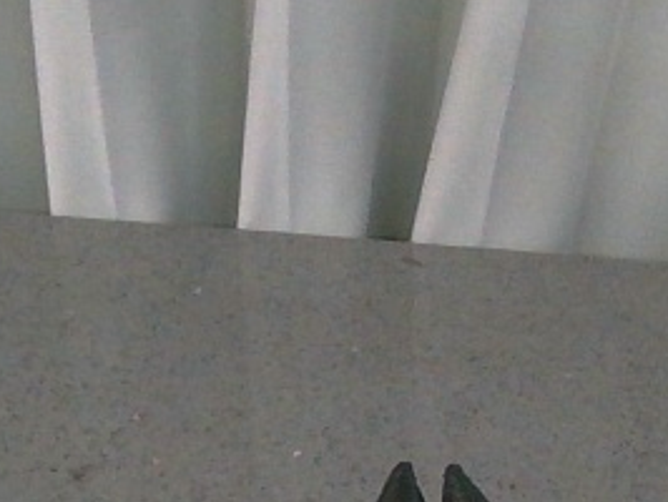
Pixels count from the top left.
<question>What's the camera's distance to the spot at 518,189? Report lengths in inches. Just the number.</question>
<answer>25.5</answer>
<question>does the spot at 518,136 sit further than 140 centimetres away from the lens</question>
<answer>No.</answer>
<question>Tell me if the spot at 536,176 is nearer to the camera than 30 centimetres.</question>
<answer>No.</answer>
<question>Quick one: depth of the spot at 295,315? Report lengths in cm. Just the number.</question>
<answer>60.2</answer>
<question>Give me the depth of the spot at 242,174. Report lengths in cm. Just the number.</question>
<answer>65.3</answer>
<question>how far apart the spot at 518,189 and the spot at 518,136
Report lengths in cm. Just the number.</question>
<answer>3.9</answer>
